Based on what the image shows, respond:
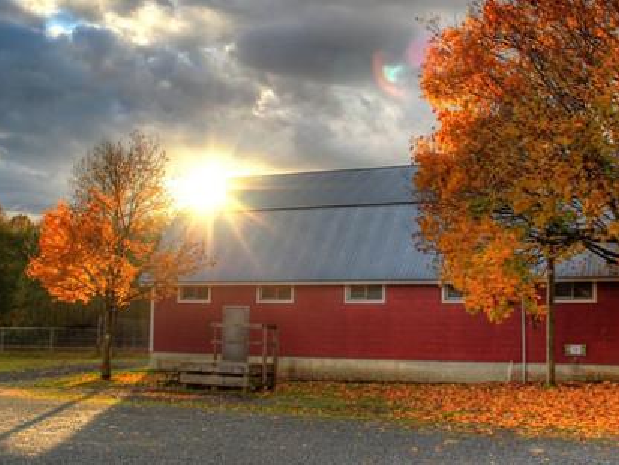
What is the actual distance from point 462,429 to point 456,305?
1075 cm

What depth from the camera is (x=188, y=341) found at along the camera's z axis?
2750 cm

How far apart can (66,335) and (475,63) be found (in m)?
31.5

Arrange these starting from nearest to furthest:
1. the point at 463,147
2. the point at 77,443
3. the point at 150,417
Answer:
the point at 77,443, the point at 150,417, the point at 463,147

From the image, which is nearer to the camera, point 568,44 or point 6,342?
point 568,44

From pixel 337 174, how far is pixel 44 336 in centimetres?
1814

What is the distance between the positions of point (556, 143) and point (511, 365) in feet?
31.5

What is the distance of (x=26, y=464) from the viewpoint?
382 inches

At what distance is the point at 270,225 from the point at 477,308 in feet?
43.2

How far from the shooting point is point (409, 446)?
11544 mm

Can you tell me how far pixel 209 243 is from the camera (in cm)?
2971

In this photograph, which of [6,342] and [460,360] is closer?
[460,360]

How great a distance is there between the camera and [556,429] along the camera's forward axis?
1340cm

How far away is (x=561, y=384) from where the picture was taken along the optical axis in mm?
21896

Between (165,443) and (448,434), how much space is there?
15.2 ft

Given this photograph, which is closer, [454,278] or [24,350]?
[454,278]

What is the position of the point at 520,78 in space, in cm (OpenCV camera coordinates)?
(463, -337, 1692)

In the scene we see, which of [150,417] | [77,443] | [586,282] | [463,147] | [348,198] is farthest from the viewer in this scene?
[348,198]

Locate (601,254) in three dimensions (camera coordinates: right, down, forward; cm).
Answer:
(678, 50, 1791)

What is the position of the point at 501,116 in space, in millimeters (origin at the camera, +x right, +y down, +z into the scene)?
(4312, -2611, 17356)

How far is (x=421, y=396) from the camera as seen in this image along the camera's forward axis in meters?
19.8

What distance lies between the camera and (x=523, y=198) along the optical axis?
1575 centimetres

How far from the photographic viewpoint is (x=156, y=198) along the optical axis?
25017 millimetres
